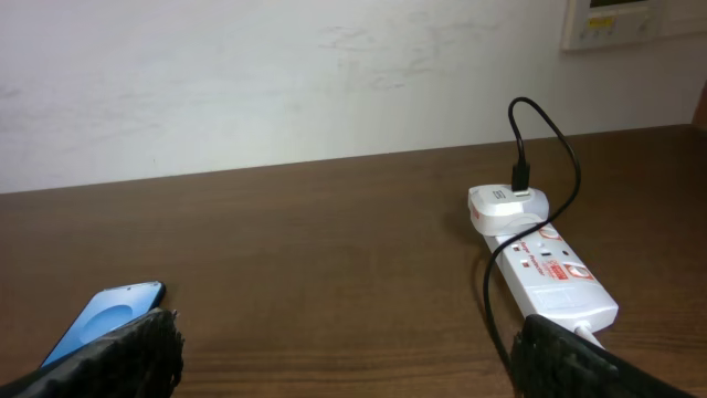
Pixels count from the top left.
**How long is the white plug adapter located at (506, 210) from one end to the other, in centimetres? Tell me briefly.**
My estimate is 7.2 centimetres.

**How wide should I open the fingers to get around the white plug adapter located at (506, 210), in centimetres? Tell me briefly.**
That'd be about 4.9 centimetres.

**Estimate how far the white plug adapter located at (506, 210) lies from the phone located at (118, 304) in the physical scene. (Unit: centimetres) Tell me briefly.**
Around 39.1 centimetres.

